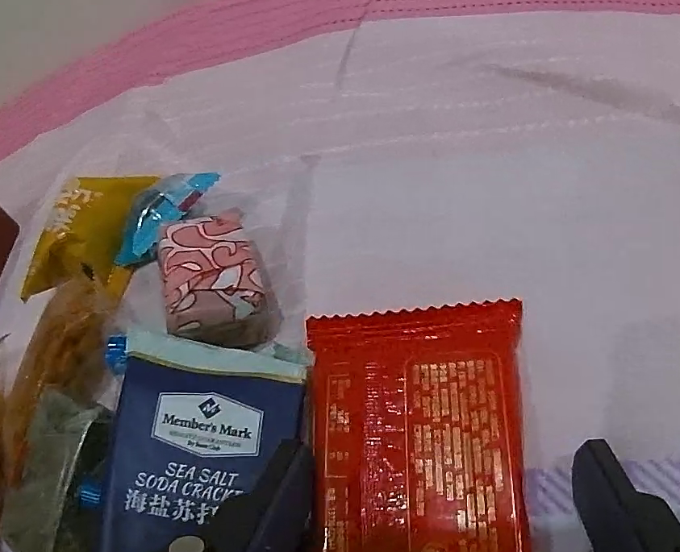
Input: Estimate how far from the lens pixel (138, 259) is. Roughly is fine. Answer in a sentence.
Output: Measured from the camera, pixel (138, 259) is 0.21 m away.
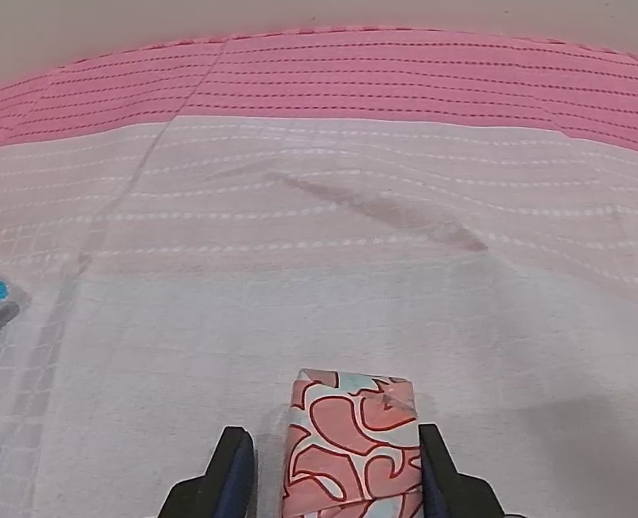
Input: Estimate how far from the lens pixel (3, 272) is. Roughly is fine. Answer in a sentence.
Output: Measured from the camera, pixel (3, 272) is 0.19 m away.
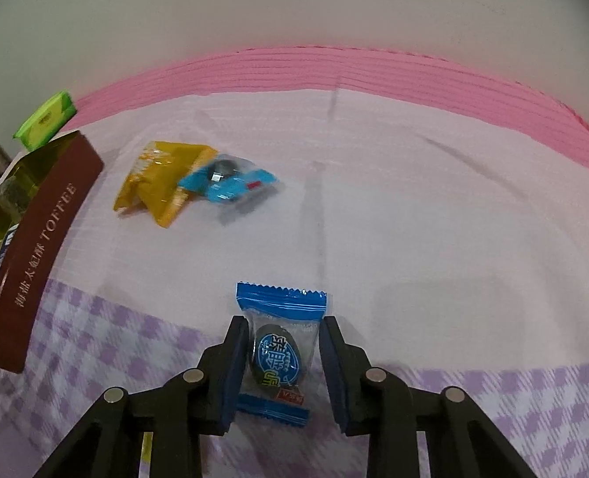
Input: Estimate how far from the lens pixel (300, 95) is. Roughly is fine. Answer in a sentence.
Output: Measured from the camera, pixel (300, 95) is 0.20 m away.
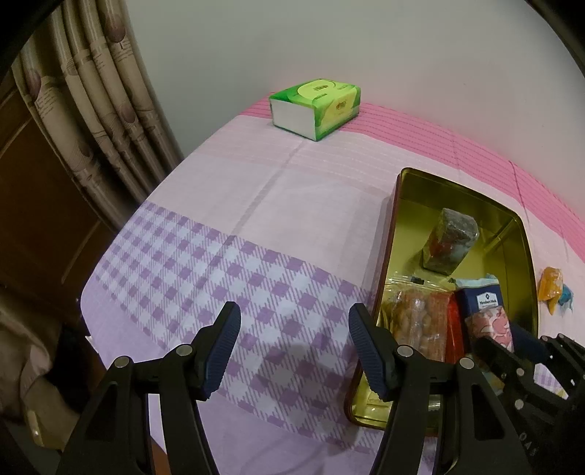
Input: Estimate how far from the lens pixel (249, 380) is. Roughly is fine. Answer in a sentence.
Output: Measured from the camera, pixel (249, 380) is 0.16 m away.
